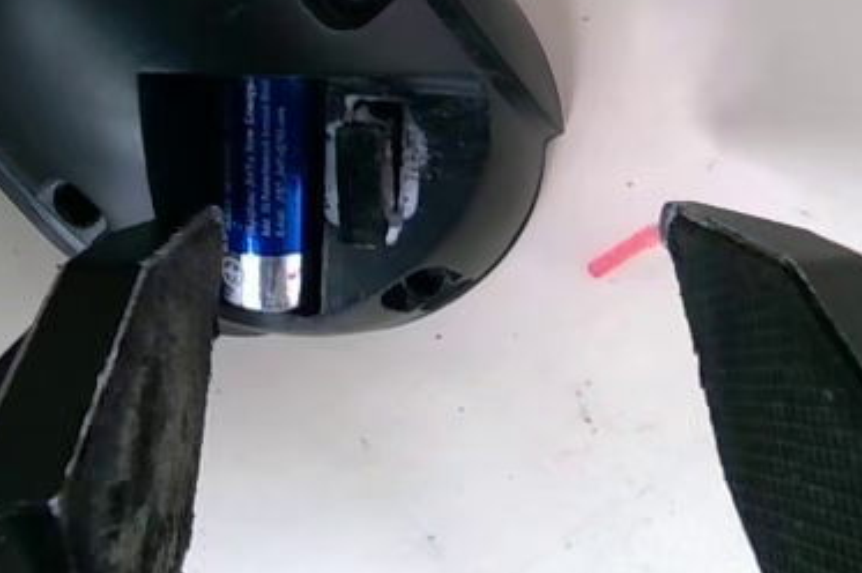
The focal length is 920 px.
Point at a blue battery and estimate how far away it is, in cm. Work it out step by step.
Pixel: (269, 109)
Endpoints: (225, 195), (308, 195)
Size in pixels = 308 - 225 = 83 px
Real size ≈ 1.0 cm
Distance from the camera = focal length · real size / size in pixels = 920 · 1.0 / 83 = 11.1 cm
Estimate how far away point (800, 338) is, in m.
0.073
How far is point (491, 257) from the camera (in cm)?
11.4
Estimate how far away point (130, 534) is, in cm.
6.9
